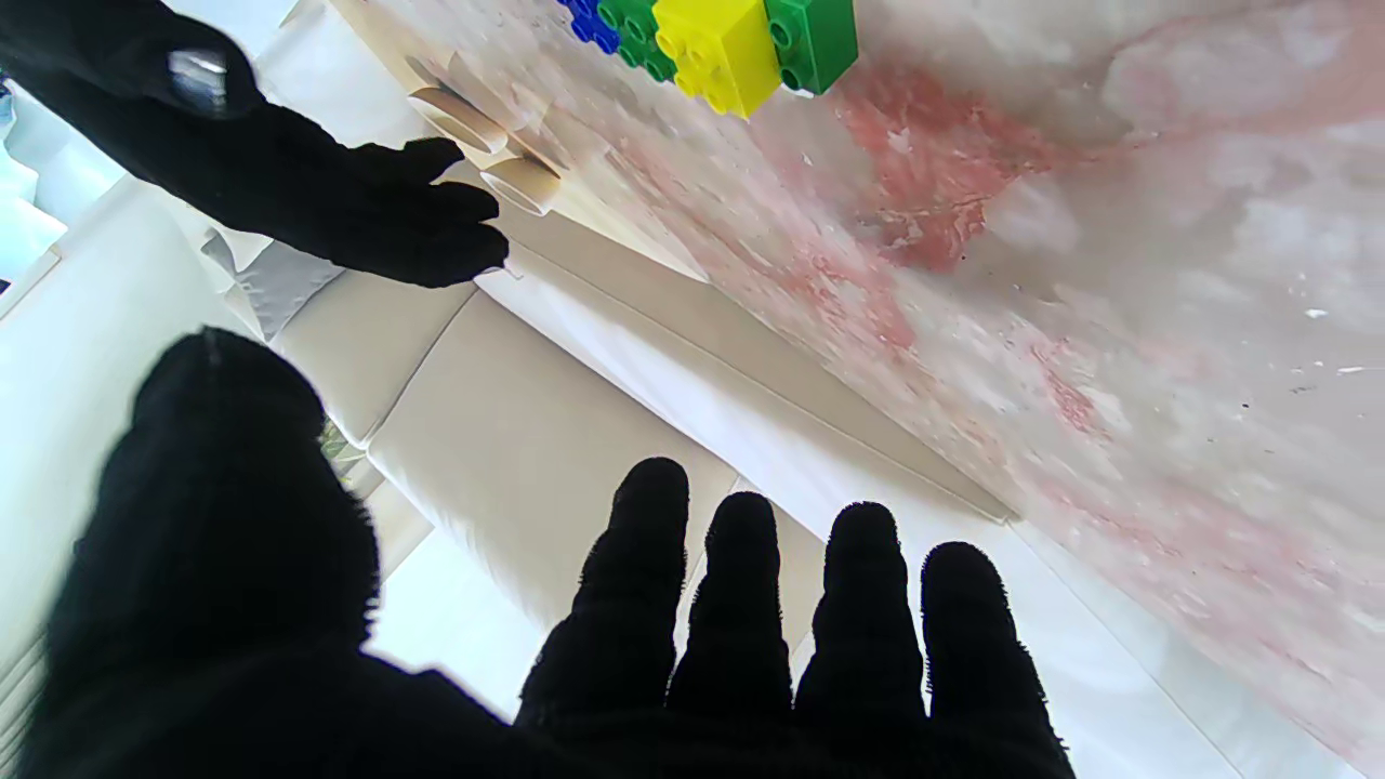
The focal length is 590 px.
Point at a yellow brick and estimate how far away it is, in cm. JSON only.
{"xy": [714, 30], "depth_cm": 16.6}
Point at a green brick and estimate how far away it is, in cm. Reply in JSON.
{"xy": [795, 30], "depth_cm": 17.5}
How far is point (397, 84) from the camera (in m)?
0.807
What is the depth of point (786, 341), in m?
0.548
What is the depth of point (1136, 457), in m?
0.275
